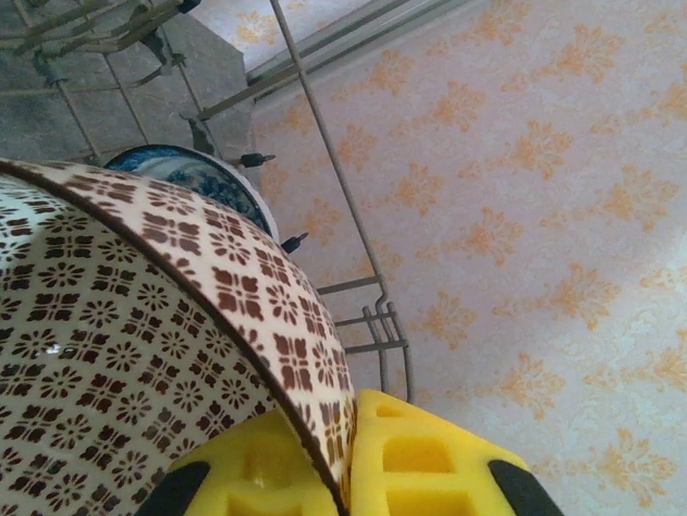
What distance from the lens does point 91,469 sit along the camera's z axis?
0.405 ft

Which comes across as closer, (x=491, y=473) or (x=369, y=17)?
(x=491, y=473)

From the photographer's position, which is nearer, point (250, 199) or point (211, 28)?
point (250, 199)

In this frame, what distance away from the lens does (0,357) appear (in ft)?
0.374

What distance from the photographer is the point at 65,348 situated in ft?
0.397

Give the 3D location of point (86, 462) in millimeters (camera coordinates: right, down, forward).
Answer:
(-75, 59, 123)

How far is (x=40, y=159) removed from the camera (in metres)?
0.269

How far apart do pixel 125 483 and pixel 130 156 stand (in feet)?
0.526

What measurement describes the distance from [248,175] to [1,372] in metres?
0.362

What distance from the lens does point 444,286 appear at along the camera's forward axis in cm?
43.3

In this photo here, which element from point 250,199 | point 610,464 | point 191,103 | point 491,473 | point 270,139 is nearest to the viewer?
point 491,473

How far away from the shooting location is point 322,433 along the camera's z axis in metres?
0.058

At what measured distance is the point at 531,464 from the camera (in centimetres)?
38.2

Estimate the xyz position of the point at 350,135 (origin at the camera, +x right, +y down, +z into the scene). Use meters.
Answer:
(0.008, -0.145, 0.501)

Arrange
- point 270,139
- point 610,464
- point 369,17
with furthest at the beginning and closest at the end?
1. point 270,139
2. point 369,17
3. point 610,464

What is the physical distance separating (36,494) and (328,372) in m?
0.108

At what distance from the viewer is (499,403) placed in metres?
0.399

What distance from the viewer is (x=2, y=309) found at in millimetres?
111

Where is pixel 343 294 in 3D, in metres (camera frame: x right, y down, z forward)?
(0.000, 0.041, 0.487)

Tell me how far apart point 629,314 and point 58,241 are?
0.405 metres

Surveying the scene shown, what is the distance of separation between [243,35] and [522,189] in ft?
1.160

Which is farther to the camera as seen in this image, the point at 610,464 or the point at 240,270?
the point at 610,464

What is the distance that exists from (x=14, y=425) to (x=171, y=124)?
0.314 m
